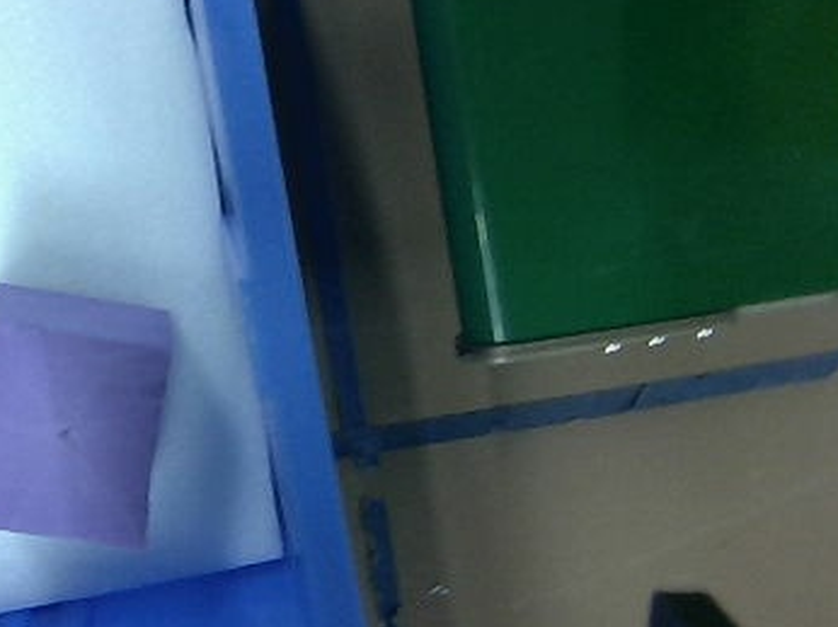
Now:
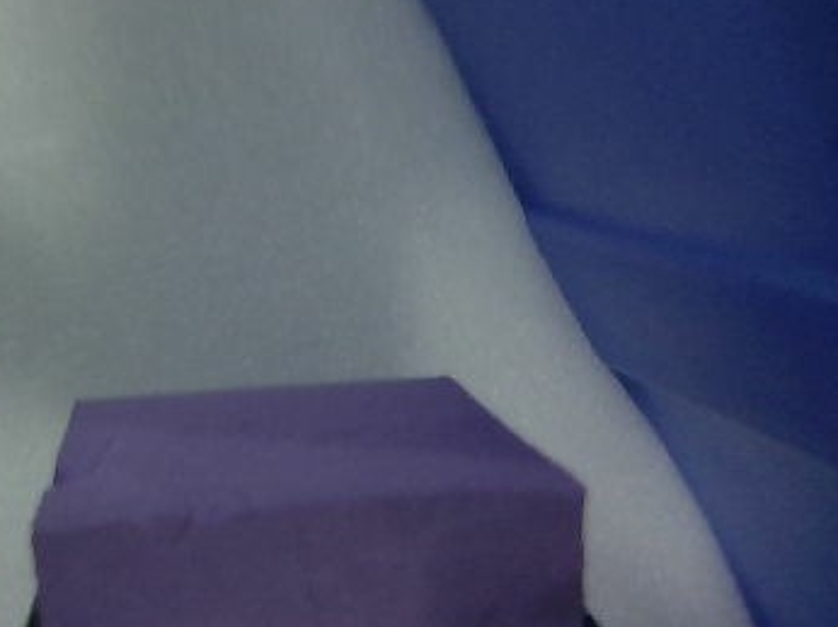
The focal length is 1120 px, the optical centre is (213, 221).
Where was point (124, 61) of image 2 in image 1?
[48, 70]
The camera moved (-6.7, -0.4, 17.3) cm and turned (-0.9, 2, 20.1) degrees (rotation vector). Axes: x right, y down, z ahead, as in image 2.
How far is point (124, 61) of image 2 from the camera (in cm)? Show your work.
Match in image 1: (48, 70)
Lens distortion: small
With the camera's turn undone = (48, 70) rotated by (0.9, -2, -20.1) degrees = (-37, 125)
Shift in x = -37 − 124 = -161 px
Pixels from centre = -37 − 213 = -250 px
Depth = (focal length × move right − pixels from centre × move ahead) ÷ shift = (1120 × (-6.7) − (-250) × 17.3) ÷ (-161) = (-7504 − (-4325)) ÷ (-161) = -3179 ÷ (-161) = 19.7 cm
